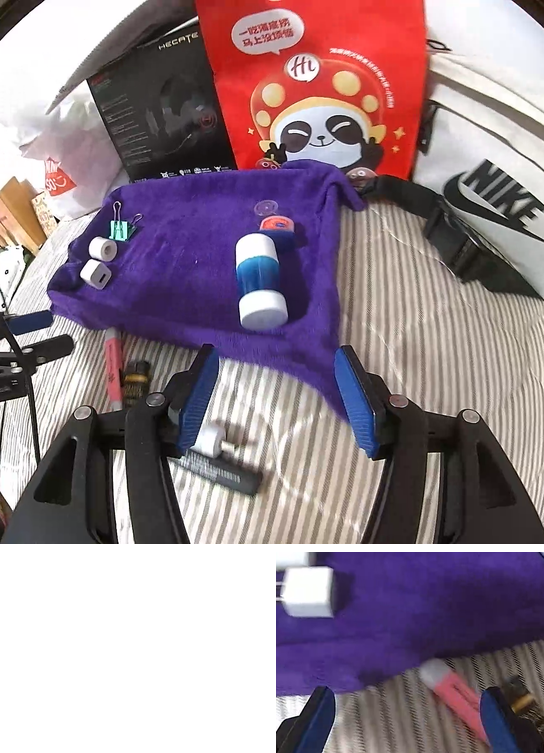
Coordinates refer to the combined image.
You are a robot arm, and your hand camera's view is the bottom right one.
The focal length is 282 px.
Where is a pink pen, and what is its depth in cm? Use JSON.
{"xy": [454, 698], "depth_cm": 15.9}
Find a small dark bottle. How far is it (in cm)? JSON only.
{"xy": [523, 702], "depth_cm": 16.2}
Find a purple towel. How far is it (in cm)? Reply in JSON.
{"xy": [413, 558], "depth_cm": 21.6}
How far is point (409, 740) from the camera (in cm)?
15.5
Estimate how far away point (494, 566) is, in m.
0.221
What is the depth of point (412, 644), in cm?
14.7
